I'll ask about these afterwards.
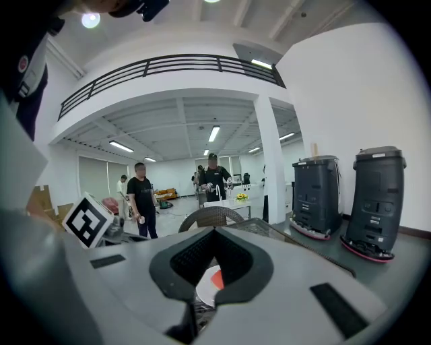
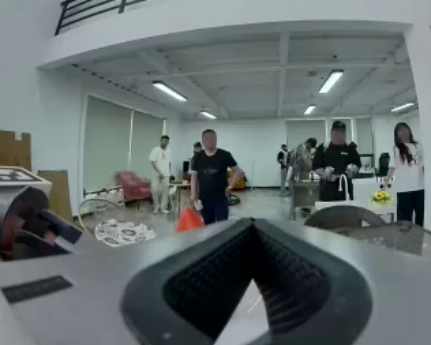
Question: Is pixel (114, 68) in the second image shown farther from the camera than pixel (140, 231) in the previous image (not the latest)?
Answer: yes

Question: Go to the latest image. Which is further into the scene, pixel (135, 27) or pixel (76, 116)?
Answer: pixel (76, 116)

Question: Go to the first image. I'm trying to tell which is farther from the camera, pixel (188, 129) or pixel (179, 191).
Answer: pixel (179, 191)

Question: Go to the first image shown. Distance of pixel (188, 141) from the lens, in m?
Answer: 3.72 metres

